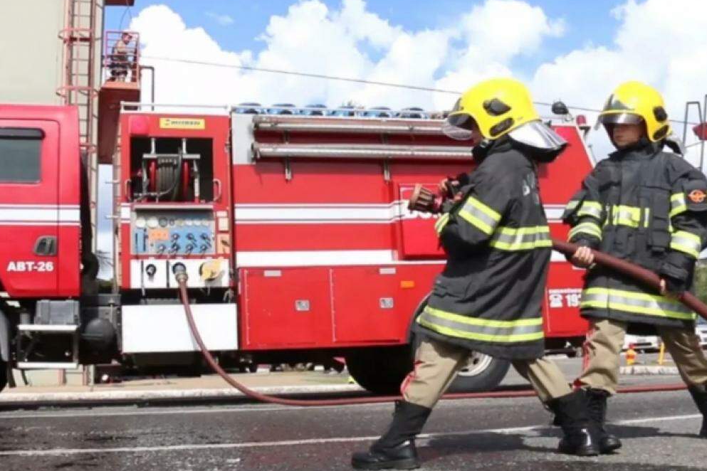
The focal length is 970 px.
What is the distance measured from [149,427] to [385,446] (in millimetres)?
2437

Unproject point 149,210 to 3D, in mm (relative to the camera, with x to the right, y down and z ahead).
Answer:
(-1827, -226, 8622)

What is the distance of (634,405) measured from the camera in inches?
270

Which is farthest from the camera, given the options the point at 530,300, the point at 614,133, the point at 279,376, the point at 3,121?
the point at 279,376

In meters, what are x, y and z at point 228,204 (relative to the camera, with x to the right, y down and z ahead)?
(-1.15, -0.28, 8.88)

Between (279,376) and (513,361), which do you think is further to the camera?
(279,376)

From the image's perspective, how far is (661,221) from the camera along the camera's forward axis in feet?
15.8

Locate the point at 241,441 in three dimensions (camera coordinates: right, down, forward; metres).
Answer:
(-0.59, 1.08, 5.07)

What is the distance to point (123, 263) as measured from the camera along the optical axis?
8520 mm

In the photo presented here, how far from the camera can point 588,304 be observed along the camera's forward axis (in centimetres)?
483

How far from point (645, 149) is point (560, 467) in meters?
1.81

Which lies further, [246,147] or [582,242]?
[246,147]

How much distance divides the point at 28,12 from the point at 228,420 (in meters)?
14.3

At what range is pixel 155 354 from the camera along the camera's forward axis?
27.5 ft

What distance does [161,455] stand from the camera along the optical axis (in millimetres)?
4459

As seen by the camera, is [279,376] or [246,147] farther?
[279,376]

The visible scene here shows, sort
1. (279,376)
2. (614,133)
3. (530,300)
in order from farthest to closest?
(279,376) > (614,133) > (530,300)

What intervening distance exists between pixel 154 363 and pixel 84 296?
33.2 inches

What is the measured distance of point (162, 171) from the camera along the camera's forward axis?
28.7 feet

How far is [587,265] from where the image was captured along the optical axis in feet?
15.4

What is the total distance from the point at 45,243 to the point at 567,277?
491cm

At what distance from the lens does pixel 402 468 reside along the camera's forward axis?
3923 mm

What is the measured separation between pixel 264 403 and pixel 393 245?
190cm
